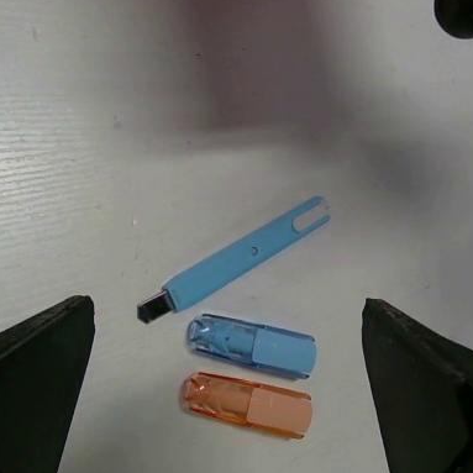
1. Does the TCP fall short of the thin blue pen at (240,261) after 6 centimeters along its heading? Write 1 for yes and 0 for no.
1
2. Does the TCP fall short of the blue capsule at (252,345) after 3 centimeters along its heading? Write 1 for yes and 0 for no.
1
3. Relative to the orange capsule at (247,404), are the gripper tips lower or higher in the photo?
higher
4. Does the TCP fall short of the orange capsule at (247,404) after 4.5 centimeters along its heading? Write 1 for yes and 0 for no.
0
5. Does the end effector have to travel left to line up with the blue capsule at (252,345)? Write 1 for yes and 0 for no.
0
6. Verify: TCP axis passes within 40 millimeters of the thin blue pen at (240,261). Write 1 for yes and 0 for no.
0
